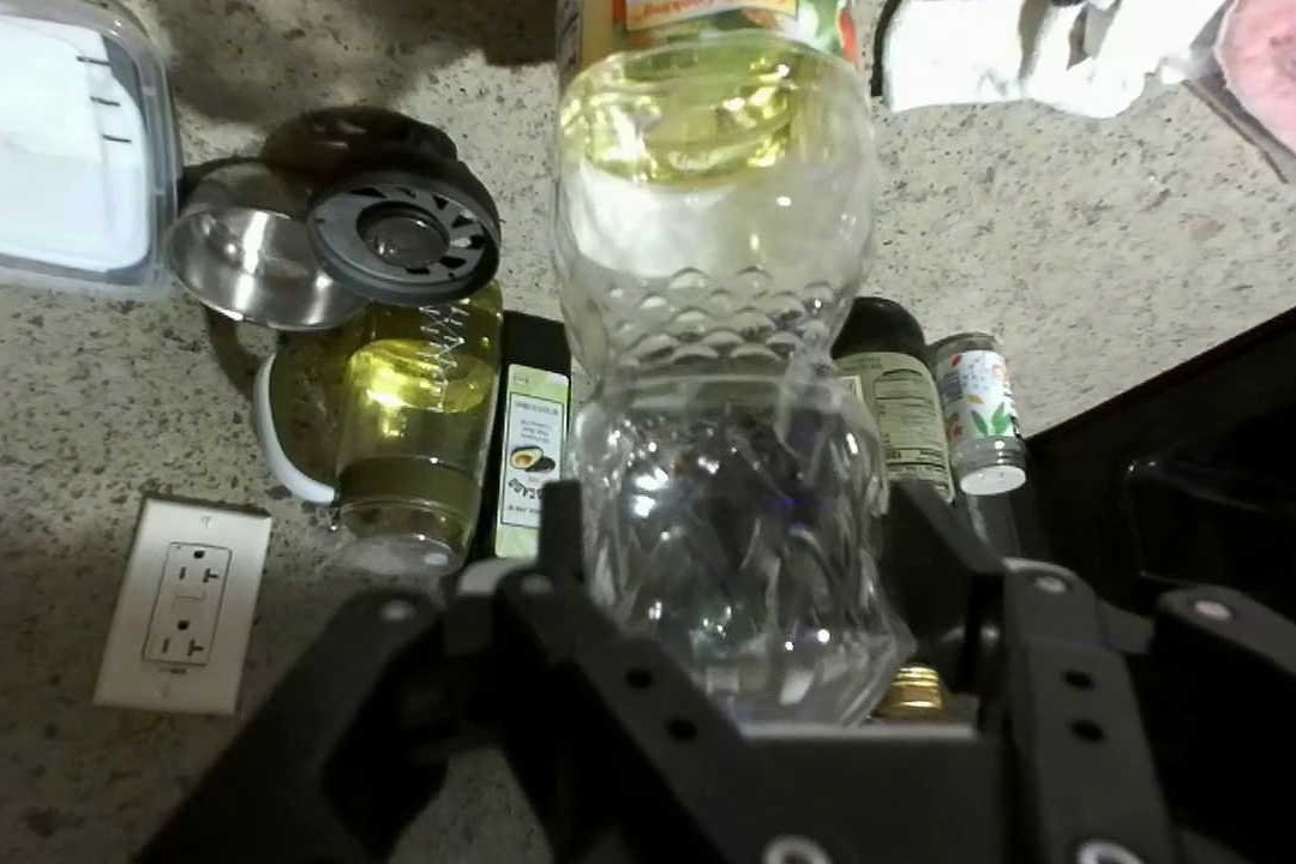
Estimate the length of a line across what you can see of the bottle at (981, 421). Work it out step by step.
Real size ≈ 11.2 cm
Edges: (966, 333), (995, 494)
Size in pixels = √((995 − 966)² + (494 − 333)²) = 164 px
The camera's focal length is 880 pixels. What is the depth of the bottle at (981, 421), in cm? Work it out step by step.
Depth = focal length × real size ÷ size in pixels = 880 × 11.2 ÷ 164 = 60.1 cm
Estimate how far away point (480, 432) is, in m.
0.507
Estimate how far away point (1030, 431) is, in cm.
73.8
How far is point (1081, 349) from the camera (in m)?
0.622
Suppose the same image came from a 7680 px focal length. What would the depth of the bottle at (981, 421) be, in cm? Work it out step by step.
Depth = focal length × real size ÷ size in pixels = 7680 × 11.2 ÷ 164 = 524.5 cm
